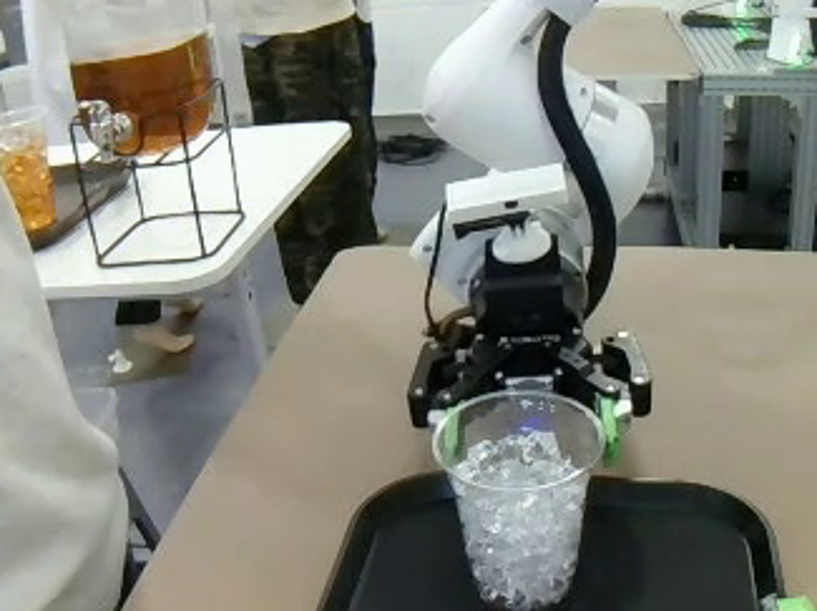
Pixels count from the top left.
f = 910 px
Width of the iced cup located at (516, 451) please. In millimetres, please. The iced cup located at (516, 451): about 73 mm.
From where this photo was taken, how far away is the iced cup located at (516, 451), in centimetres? Depth: 50.1 cm.
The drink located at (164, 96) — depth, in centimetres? Roughly 85.7 cm from the viewpoint.
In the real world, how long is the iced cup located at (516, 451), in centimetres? Probably 12.1 cm.
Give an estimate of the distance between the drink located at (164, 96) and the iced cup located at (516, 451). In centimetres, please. Around 60.8 cm, point to point.
